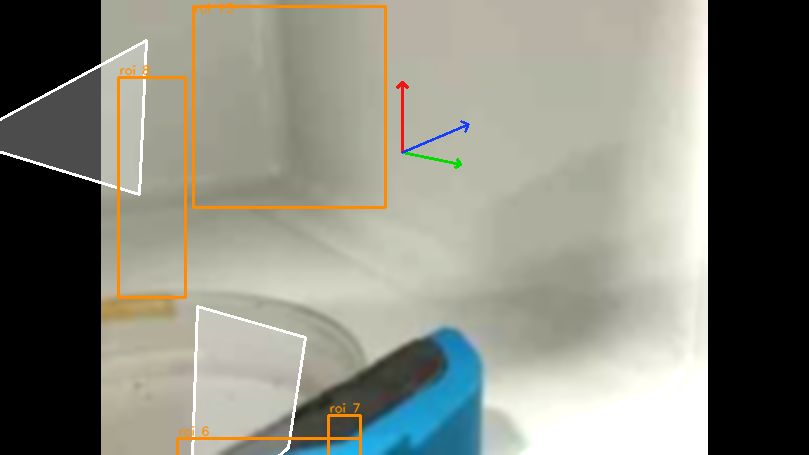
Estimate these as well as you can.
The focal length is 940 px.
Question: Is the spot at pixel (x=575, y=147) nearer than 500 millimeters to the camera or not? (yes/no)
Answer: yes

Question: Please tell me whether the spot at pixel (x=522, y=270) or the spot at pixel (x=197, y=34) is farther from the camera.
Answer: spot at pixel (x=197, y=34)

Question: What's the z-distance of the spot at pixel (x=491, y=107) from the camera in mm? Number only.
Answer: 258

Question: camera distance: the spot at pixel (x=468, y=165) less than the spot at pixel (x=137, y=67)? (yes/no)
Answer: yes

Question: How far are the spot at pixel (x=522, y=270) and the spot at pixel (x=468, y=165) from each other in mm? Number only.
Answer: 38

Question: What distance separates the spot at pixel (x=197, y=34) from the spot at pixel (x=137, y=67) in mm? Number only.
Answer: 25

